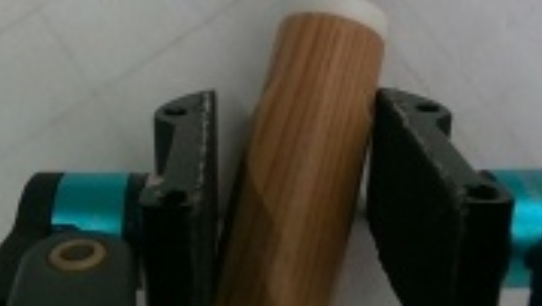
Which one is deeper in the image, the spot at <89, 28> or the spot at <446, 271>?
spot at <89, 28>

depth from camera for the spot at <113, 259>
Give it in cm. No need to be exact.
6

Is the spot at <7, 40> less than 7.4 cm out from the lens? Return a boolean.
false

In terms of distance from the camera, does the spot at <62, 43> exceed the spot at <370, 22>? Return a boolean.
true

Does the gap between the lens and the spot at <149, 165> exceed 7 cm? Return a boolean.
true

